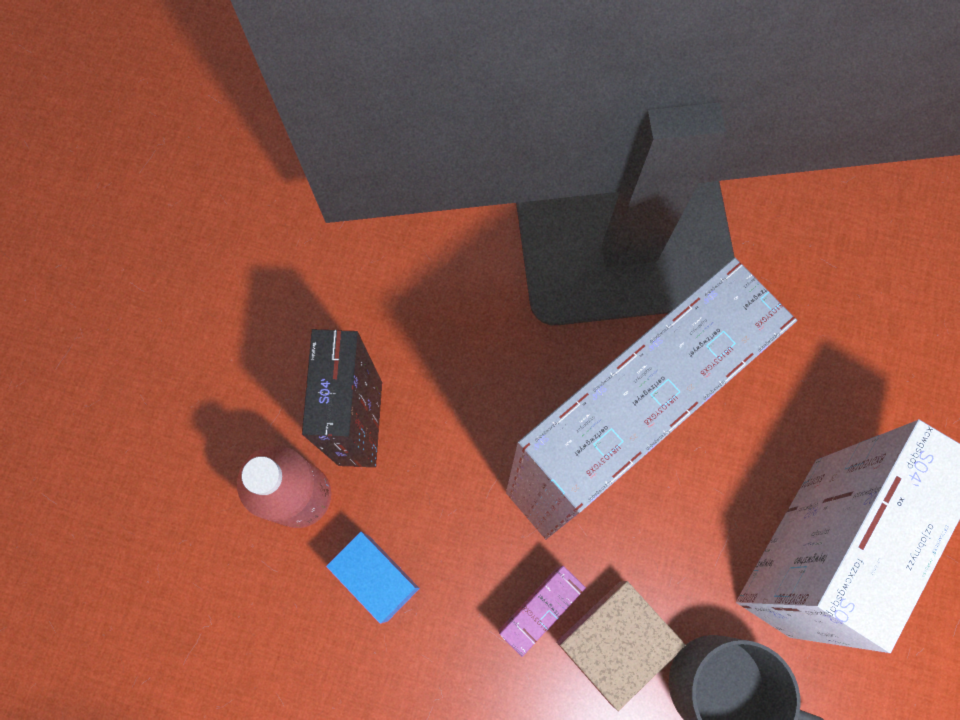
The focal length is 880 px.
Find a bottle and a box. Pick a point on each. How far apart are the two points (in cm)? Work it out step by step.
Bottle: at (283, 487), depth: about 73.9 cm
Box: at (620, 644), depth: about 78.6 cm
Offset across the image: about 32.6 cm
Depth offset = 78.6 - 73.9 = 4.7 cm
Total distance = sqrt(offset across the image^2 + depth offset^2) = sqrt(32.6^2 + 4.7^2) = 32.9 cm
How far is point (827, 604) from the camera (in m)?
0.64
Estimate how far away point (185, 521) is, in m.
0.86
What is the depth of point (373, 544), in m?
0.80
